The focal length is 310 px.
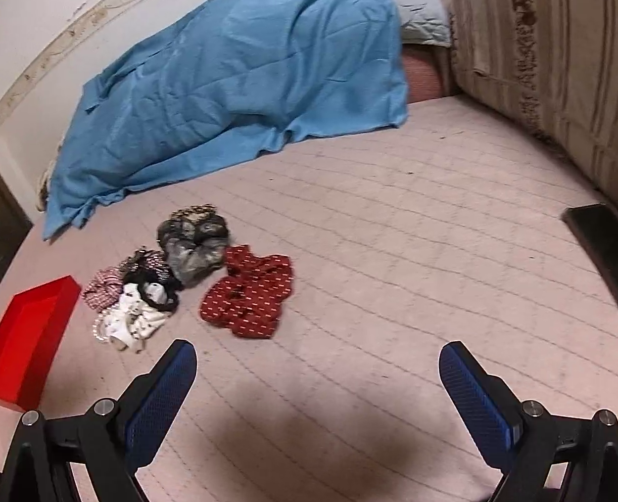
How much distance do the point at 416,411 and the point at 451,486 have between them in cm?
6.2

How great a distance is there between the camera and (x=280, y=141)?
1.827ft

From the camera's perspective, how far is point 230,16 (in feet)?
1.569

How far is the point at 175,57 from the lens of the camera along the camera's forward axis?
0.522 meters

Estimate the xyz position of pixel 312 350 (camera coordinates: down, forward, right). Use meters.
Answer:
(0.081, 0.240, 0.003)

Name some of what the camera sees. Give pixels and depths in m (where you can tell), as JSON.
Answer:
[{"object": "striped cushion", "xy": [595, 63]}, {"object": "pink-striped scrunchie", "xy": [102, 287], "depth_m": 0.342}, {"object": "blue sheet", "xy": [234, 78], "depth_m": 0.512}, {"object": "red tray", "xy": [22, 340]}, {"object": "white scrunchie", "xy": [138, 323], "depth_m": 0.289}, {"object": "red dotted scrunchie", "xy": [249, 298], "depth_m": 0.259}]

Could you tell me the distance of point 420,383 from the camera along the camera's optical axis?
0.630 ft

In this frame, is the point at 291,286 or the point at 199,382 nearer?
the point at 199,382

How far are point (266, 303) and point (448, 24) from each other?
64.4 cm

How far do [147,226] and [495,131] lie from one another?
626 mm

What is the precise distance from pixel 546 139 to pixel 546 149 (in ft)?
0.064

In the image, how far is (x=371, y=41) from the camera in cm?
48.3

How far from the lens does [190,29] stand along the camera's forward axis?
21.43 inches

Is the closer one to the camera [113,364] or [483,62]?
[113,364]

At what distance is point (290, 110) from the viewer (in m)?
0.569

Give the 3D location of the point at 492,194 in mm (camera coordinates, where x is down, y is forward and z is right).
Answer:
(-69, 312, 219)

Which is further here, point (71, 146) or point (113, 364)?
point (71, 146)

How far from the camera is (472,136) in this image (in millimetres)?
418
